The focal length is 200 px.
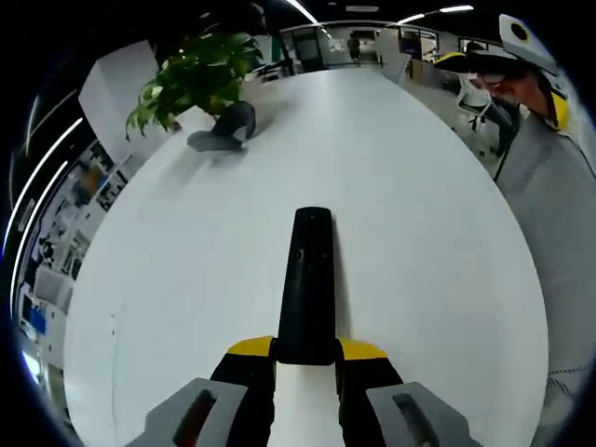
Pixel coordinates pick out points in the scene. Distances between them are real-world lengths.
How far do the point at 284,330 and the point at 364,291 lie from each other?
0.076 m

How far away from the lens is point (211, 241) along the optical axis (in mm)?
226

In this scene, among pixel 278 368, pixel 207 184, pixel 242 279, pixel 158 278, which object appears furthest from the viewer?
pixel 207 184

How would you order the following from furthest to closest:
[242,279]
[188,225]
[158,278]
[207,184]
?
1. [207,184]
2. [188,225]
3. [158,278]
4. [242,279]

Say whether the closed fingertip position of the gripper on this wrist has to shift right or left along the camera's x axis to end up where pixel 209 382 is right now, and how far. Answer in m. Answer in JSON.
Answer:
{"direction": "left", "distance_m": 0.035}

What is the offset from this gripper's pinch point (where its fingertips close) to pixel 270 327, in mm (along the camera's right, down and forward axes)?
(-30, 24, 30)

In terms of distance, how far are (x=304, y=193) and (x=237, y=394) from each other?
21.8 cm

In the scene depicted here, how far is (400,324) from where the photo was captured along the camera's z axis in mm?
133

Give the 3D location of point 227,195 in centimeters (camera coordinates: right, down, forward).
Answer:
(-12.1, -6.7, 27.2)

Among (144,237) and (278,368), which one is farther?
(144,237)

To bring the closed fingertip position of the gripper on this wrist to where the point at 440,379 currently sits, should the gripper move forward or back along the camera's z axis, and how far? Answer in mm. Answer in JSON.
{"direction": "back", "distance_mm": 27}

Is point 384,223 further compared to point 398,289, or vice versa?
point 384,223

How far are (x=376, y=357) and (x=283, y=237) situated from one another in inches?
5.99

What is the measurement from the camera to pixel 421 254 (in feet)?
0.529

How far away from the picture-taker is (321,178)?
0.247 meters

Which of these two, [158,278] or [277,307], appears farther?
[158,278]

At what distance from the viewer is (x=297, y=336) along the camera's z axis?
106mm

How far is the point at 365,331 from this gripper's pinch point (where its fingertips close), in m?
0.053

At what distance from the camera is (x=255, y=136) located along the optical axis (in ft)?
1.252

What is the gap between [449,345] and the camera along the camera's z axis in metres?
0.111

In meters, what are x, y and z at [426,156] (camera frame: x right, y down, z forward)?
(0.177, -0.124, 0.237)

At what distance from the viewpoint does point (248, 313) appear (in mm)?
165

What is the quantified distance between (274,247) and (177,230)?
18.1 centimetres

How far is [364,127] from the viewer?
31.3cm

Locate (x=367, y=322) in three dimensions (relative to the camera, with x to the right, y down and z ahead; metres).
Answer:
(0.046, 0.065, 0.141)

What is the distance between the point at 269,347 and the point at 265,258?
0.114 meters

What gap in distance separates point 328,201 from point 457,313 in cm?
17.8
